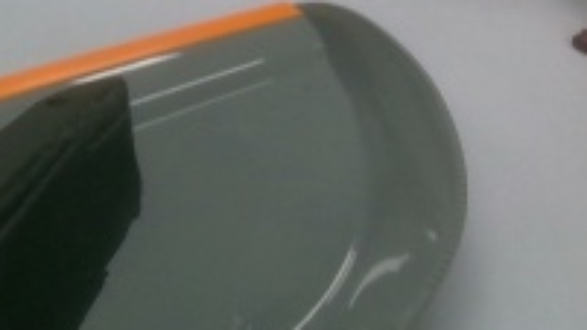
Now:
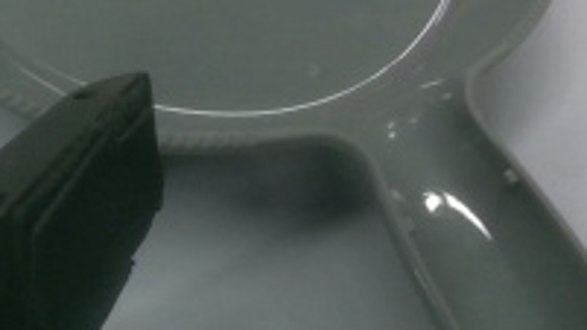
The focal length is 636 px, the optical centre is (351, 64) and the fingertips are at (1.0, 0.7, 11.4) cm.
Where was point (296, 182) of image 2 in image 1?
out of view
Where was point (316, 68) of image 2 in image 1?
[241, 321]
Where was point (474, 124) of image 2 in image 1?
out of view
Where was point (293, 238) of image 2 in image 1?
out of view
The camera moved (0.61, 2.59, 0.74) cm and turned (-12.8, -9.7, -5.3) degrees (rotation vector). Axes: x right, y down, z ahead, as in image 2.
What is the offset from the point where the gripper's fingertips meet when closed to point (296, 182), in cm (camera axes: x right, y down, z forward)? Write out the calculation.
In image 1: out of view, so can't triangulate
Depth ~ 15.1 cm
Right of the camera = (x - centre x) * depth / focal length = (296 - 351) * 15.1 / 636 = -1.3 cm
Down from the camera = (y - centre y) * depth / focal length = (182 - 64) * 15.1 / 636 = 2.8 cm
From the fingertips = (right, down, depth) - fingertips = (-1.3, 2.8, 15.1) - (1.0, 0.7, 11.4) = (-2.3, 2.1, 3.7) cm
Would closing now pinch that exact spot? no
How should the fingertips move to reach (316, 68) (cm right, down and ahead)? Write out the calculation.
In image 1: (241, 321)
Lens distortion: small
With the camera's turn undone = (241, 321) rotated by (12.8, 9.7, 5.3) degrees = (338, 159)
Shift in y = 159 - 68 = 91 px
Pixels from centre = 159 - 64 = 95 px
Depth = (focal length * move down - pixels from centre * move ahead) / shift = (636 * 2.59 - 95 * 0.74) / 91 = (1647.24 - 70.3) / 91 = 1576.94 / 91 = 17.3 cm
Right of the camera = (x - centre x) * depth / focal length = (316 - 351) * 17.3 / 636 = -1.0 cm
Down from the camera = (y - centre y) * depth / focal length = (68 - 64) * 17.3 / 636 = 0.1 cm
From the fingertips = (right, down, depth) - fingertips = (-1.0, 0.1, 17.3) - (1.0, 0.7, 11.4) = (-2.0, -0.6, 5.9) cm
Would closing now pinch that exact spot? no
